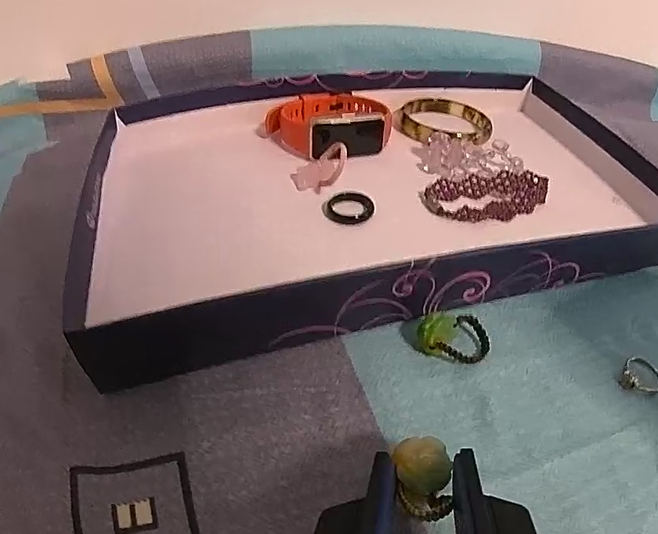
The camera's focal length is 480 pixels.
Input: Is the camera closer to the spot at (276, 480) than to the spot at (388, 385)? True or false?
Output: True.
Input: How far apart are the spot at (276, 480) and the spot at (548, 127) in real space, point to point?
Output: 30.6 centimeters.
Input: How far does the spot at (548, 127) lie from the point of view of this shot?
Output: 31.9 centimeters.
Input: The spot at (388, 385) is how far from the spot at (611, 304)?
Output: 11.3 centimeters.
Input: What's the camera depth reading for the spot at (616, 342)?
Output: 17.2 centimeters.
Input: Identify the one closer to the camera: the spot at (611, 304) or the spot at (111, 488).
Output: The spot at (111, 488).
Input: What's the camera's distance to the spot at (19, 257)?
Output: 20.8 centimeters.
